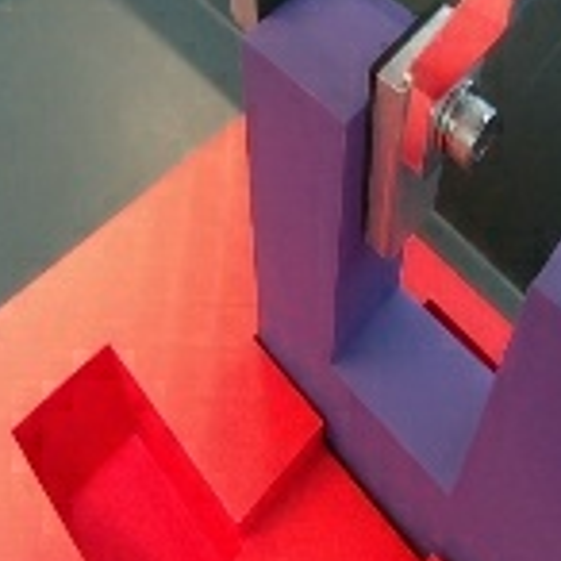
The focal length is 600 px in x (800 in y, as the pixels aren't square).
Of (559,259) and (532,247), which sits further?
(532,247)

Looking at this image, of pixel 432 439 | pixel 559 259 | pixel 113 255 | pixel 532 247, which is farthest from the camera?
pixel 532 247

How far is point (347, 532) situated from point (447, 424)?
0.122 feet

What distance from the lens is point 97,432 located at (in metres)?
0.207

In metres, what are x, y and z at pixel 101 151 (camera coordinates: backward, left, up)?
(-0.308, 0.090, 0.049)

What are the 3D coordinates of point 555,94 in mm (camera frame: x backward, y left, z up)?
(-236, -111, 56)

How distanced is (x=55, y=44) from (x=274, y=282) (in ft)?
0.784

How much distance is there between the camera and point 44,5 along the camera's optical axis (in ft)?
1.204

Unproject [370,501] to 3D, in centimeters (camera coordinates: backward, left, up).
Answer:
(-18.4, -2.8, -5.1)

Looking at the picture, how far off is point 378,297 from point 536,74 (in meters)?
0.120

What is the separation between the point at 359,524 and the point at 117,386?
0.088 meters

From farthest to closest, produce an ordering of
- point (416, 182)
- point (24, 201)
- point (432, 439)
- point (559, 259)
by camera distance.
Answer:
point (24, 201) → point (432, 439) → point (416, 182) → point (559, 259)

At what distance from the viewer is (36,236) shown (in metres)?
0.282

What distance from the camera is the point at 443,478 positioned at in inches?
6.10

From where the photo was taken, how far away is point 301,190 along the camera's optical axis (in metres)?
0.141

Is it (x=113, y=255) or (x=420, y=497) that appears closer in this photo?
(x=420, y=497)

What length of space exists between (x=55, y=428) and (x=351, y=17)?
0.130 metres

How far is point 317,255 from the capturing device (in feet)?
0.488

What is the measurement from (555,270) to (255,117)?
7.2 centimetres

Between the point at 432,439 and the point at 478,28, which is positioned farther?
the point at 432,439

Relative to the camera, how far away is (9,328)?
0.635 feet

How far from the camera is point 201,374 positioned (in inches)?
7.31

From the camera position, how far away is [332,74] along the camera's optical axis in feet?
0.407
